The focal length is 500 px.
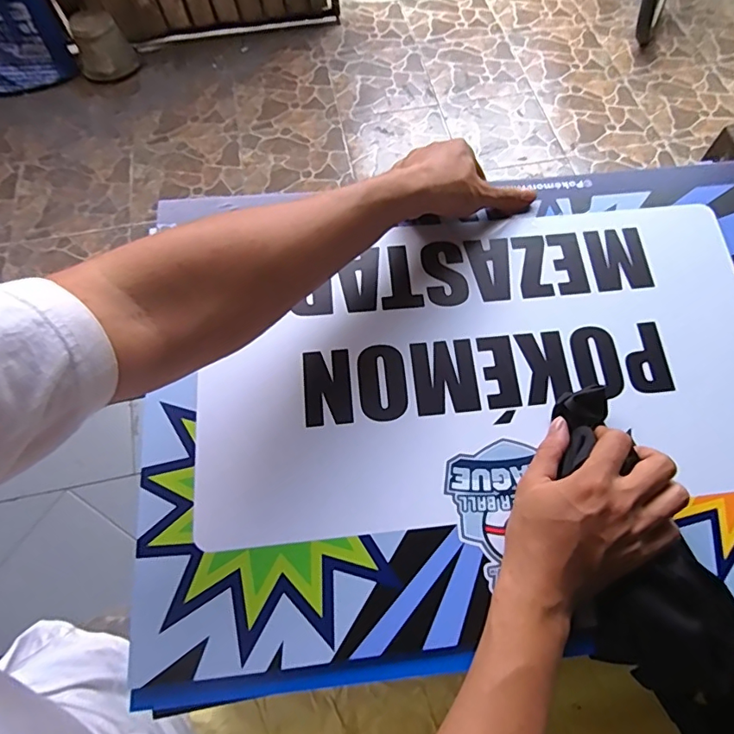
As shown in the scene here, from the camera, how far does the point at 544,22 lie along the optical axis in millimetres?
2253

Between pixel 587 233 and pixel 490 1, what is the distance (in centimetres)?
247.6

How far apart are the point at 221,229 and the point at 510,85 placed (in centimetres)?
216.1

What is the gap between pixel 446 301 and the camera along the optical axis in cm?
46.1

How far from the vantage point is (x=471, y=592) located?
36.2cm

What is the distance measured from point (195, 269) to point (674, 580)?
0.39 meters

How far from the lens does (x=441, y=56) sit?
7.289 ft

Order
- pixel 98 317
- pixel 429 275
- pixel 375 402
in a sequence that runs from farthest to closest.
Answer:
1. pixel 429 275
2. pixel 375 402
3. pixel 98 317

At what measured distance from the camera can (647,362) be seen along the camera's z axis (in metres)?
0.42

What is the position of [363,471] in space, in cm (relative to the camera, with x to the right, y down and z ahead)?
(-0.1, 8.6, 40.3)

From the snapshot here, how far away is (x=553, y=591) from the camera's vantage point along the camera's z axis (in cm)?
31.9

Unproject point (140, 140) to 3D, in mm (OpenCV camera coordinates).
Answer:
(-842, -845, 2040)

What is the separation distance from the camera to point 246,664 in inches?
13.80

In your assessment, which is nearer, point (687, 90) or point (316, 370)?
point (316, 370)

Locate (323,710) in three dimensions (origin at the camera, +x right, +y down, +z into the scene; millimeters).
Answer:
(-36, 297, 418)

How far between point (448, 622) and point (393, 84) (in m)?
2.25

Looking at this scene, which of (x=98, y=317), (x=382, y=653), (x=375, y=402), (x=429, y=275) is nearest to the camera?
(x=98, y=317)

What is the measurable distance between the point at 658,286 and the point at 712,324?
59 mm

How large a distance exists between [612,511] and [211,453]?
30.8cm

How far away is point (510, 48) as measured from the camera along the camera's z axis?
2.19 metres

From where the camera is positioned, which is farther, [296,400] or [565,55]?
[565,55]

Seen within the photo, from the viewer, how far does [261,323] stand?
0.36 metres

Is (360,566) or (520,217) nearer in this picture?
(360,566)
